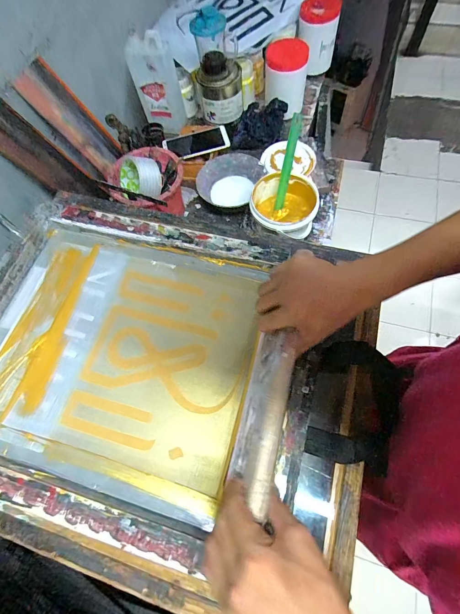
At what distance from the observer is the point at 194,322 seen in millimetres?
448

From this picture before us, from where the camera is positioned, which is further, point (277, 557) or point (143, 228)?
point (143, 228)

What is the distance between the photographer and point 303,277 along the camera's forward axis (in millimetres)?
313

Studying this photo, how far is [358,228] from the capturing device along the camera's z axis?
1645 mm

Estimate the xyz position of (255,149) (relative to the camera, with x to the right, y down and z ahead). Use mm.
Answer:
(68, -423, 808)

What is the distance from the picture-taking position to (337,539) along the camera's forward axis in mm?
337

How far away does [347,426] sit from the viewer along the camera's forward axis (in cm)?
38.4

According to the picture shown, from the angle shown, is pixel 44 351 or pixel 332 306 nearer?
pixel 332 306

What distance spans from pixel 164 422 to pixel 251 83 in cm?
86.9

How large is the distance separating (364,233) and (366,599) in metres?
1.56

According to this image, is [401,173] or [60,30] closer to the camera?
[60,30]

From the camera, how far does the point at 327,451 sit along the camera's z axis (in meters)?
0.38

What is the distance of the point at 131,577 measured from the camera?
337 mm

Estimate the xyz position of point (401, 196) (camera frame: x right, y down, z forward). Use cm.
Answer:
(91.3, -59.1, 160.5)

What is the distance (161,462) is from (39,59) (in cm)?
74.4

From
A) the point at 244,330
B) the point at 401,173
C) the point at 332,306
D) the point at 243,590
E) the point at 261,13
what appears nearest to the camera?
the point at 243,590

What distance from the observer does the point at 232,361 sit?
0.42 metres

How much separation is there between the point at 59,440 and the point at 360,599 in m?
1.28

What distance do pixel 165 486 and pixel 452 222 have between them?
44.5cm

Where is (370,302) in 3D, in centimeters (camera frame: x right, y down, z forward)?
(15.0, -0.5, 32.0)

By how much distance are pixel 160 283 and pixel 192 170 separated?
0.40m

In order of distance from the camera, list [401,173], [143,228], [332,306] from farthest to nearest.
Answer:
1. [401,173]
2. [143,228]
3. [332,306]

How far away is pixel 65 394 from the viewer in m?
0.41
